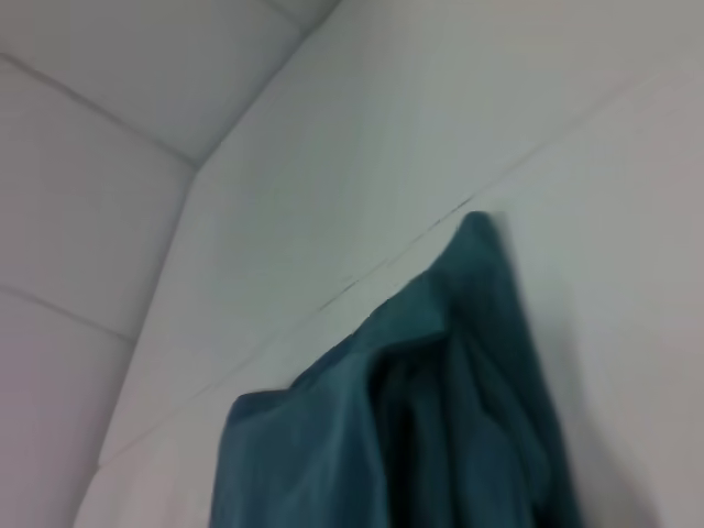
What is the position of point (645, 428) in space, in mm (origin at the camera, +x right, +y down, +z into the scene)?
(110, 62, 259)

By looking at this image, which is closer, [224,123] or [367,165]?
[367,165]

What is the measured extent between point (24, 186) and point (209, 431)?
61.8cm

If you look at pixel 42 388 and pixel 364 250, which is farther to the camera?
pixel 42 388

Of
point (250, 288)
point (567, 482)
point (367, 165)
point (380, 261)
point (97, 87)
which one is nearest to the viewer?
point (567, 482)

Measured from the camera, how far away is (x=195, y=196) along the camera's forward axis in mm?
1179

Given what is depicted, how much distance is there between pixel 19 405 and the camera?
906mm

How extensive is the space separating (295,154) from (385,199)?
0.293m

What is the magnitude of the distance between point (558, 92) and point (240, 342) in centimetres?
39.4

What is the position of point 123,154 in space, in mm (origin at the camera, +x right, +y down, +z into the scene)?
(-405, -193, 1157)

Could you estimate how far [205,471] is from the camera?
58.6 centimetres

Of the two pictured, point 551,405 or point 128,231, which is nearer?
point 551,405

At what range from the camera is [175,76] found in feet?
3.517

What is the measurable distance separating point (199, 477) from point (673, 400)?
445mm

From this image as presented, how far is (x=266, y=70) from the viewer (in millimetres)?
1060

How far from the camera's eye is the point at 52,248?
1020 mm

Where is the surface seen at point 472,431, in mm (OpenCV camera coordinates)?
(52, 75, 304)

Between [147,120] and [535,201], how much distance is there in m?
0.917

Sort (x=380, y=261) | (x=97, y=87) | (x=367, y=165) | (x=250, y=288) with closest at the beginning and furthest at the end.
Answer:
(x=380, y=261), (x=367, y=165), (x=250, y=288), (x=97, y=87)

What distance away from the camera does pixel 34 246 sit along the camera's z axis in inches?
39.58

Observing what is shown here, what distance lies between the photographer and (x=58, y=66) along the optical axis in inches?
41.78

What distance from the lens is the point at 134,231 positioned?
3.666 feet

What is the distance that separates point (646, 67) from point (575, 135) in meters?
0.049
